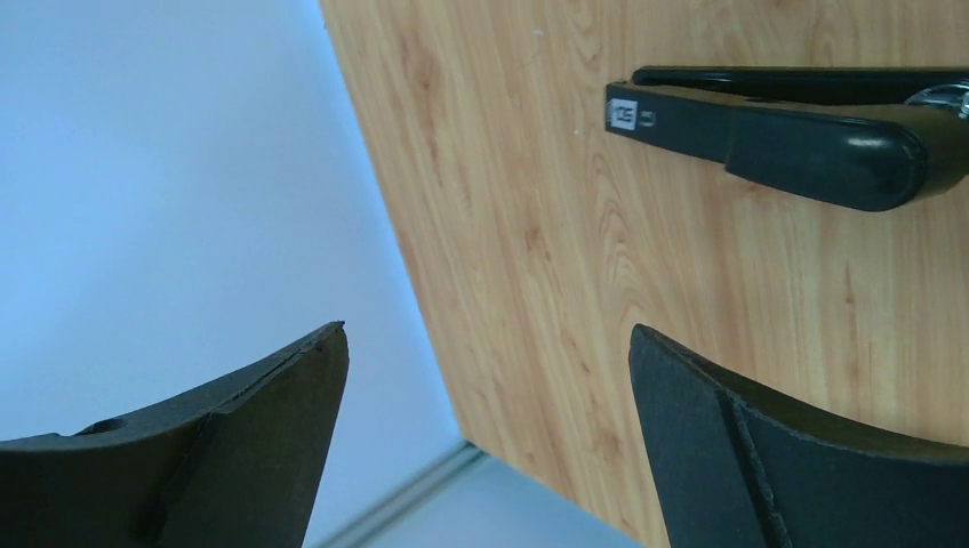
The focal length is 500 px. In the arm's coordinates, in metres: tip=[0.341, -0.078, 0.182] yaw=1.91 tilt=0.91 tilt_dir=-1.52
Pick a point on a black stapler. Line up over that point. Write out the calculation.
Black stapler: at (846, 136)
Where the gripper would land: (766, 182)
Error right in the picture ≈ 0.039 m
Error up in the picture ≈ 0.051 m
Picture right, in the arm's axes = (cos(yaw), sin(yaw)) = (cos(1.91), sin(1.91)) = (-0.333, 0.943)
Picture up, in the arm's axes = (-sin(yaw), cos(yaw)) = (-0.943, -0.333)
Move = error right × picture right + error up × picture up = 0.039 × (-0.333, 0.943) + 0.051 × (-0.943, -0.333) = (-0.061, 0.020) m
Goal = tip + move = (0.341, -0.078) + (-0.061, 0.020) = (0.280, -0.058) m
Length of the move = √((-0.061)² + 0.020²) = 0.064 m
Lined up to begin with (within 0.02 m)? 0.064 ≥ 0.02, so no
